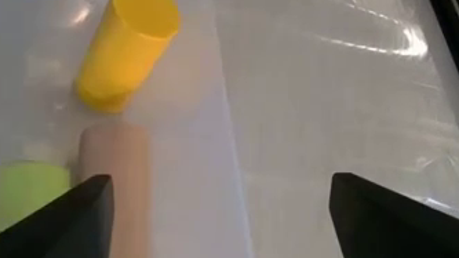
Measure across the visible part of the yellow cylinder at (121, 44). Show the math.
Real span ≈ 2.9 cm
Edges: (95, 33), (158, 60)
Span in pixels = √((158 − 95)² + (60 − 33)²) = 69 px
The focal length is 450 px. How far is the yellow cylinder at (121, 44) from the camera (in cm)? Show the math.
Distance = focal length × real span / span in pixels = 450 × 2.9 / 69 = 18.9 cm
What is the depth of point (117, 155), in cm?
17.8
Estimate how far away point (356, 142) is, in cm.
28.3
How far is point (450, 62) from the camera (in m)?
0.37
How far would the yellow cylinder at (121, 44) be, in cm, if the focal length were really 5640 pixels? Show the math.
Distance = focal length × real span / span in pixels = 5640 × 2.9 / 69 = 237.0 cm
